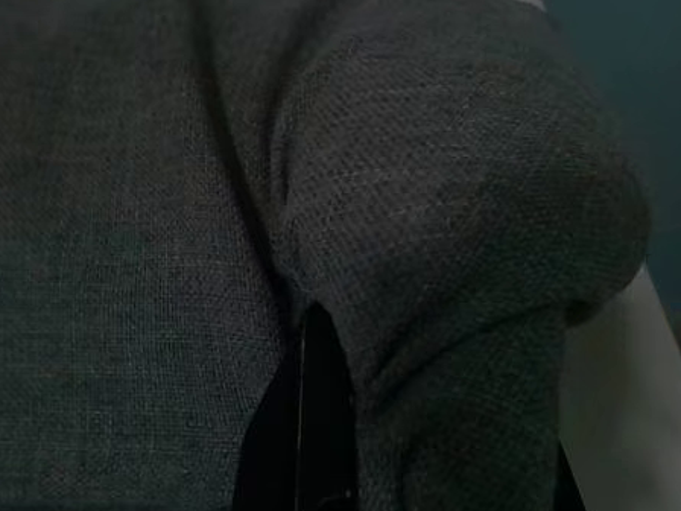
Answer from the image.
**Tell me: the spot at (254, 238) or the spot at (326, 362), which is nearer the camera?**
The spot at (326, 362)

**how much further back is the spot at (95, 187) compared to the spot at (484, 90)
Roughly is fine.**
1 in

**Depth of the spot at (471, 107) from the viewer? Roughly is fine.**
3 in

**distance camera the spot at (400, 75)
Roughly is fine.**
3 in

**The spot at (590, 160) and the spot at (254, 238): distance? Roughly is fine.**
2 in

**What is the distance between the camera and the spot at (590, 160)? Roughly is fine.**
3 in

